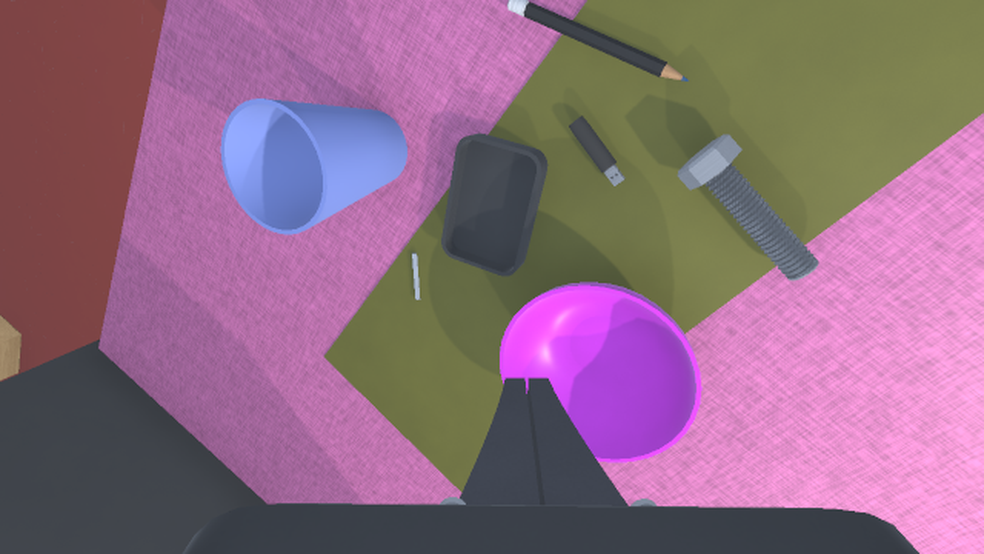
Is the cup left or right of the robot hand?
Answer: left
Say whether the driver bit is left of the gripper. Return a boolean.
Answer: true
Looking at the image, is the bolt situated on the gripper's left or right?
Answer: right
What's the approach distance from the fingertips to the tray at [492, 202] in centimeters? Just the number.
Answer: 24.3
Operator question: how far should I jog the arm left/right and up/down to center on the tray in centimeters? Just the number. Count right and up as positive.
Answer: (-1.1, 0.1)
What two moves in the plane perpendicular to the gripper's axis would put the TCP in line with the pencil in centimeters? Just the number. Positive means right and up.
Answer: (5.1, 11.1)
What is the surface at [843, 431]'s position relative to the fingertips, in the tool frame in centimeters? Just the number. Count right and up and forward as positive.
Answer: (23.0, -13.6, 15.2)
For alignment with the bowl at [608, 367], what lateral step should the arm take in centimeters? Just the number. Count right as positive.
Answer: 7.9
